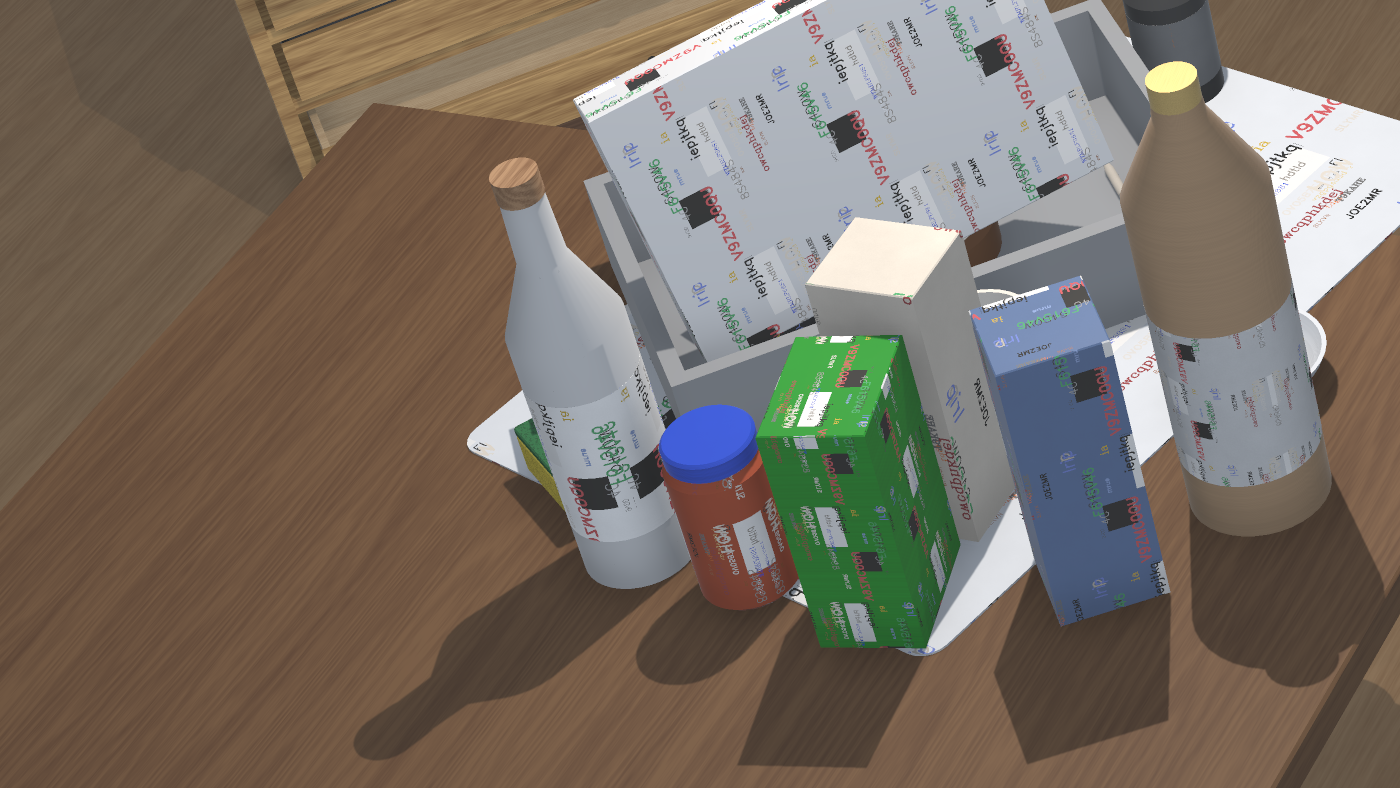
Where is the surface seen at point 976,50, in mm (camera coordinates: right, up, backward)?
(177, 219, -2577)

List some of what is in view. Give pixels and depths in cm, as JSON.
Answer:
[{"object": "box", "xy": [859, 491], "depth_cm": 236.3}, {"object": "bottle", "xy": [586, 394], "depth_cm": 245.2}]

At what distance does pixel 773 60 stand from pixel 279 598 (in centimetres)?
47.7

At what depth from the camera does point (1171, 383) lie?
2.395 meters

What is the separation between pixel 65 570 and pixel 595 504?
1.377 ft

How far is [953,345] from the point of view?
243.4 cm

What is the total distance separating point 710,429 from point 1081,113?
35.0 centimetres

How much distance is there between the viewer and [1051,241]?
259.4cm

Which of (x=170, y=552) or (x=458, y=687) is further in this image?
(x=170, y=552)

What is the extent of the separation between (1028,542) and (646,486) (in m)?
0.239

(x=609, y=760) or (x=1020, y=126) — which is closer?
(x=609, y=760)

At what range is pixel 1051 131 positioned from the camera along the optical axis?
8.554 ft

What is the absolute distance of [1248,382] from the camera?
236.9 cm

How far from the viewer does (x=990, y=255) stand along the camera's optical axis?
270.9cm

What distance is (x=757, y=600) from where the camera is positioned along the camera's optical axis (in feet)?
8.172

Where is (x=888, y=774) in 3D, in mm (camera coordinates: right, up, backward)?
(110, -222, -2360)

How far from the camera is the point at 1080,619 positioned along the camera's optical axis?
2418 mm

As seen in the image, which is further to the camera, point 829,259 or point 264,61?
point 264,61
